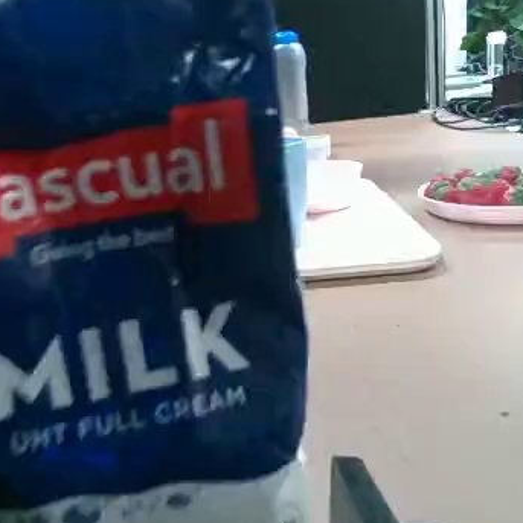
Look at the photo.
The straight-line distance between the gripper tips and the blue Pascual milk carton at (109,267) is 78 mm.
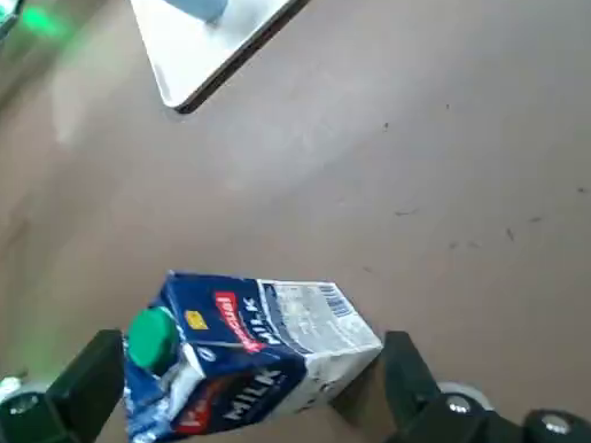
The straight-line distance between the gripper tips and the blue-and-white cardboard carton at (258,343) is 110 mm.
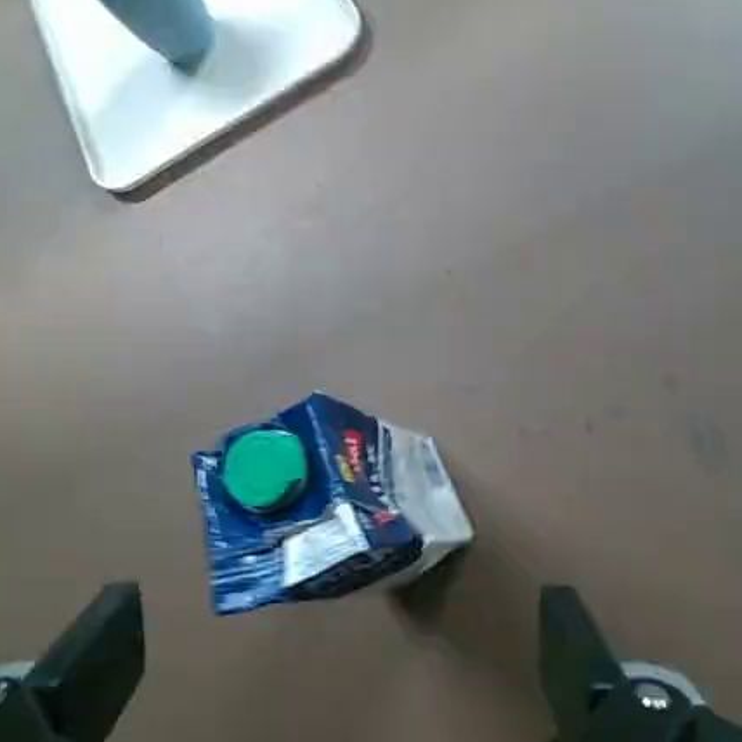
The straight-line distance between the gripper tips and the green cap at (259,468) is 121 mm.
